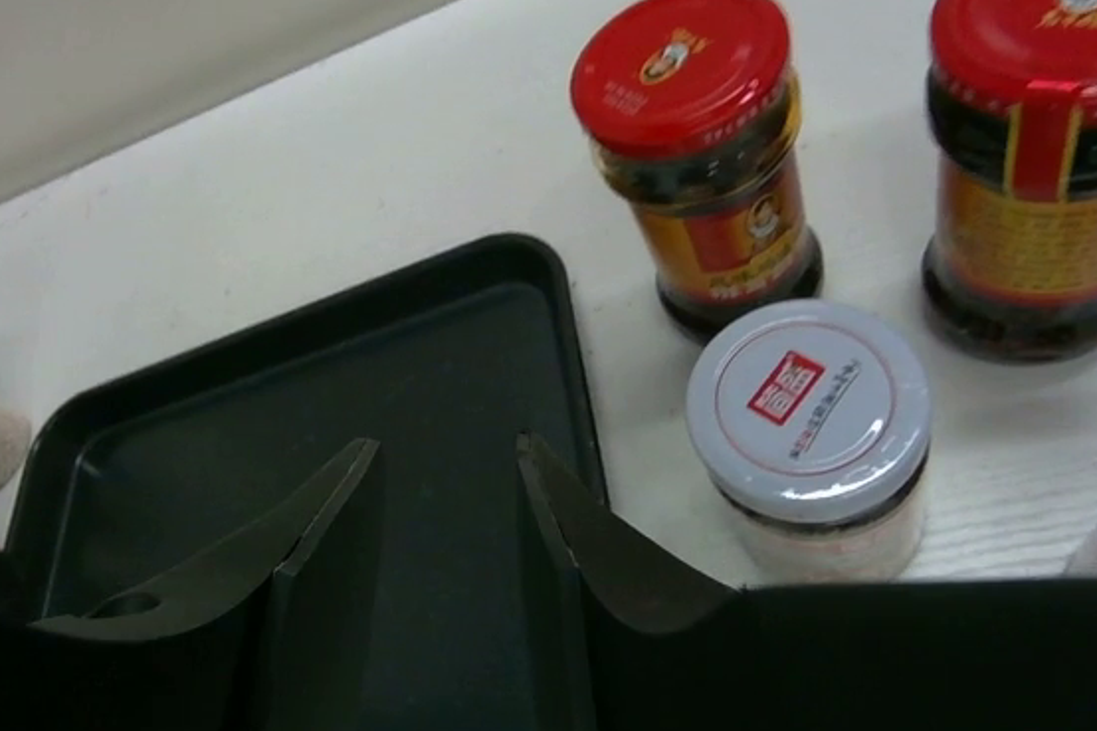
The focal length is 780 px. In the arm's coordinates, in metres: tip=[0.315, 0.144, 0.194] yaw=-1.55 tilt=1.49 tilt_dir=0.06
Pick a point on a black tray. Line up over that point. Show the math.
Black tray: pixel (444, 357)
Where the gripper would land: (677, 655)
Offset right in the picture ≈ -0.091 m
Offset up in the picture ≈ 0.151 m
Picture right, in the arm's axes = (cos(yaw), sin(yaw)) = (cos(-1.55), sin(-1.55)) = (0.021, -1.000)
Picture up, in the arm's axes = (-sin(yaw), cos(yaw)) = (1.000, 0.021)
Move = offset right · picture right + offset up · picture up = -0.091 · (0.021, -1.000) + 0.151 · (1.000, 0.021) = (0.149, 0.094) m
Target = tip + move = (0.315, 0.144) + (0.149, 0.094) = (0.464, 0.238) m
Distance to move = √(0.149² + 0.094²) = 0.176 m
Lined up already (within 0.02 m)? 0.176 ≥ 0.02, so no
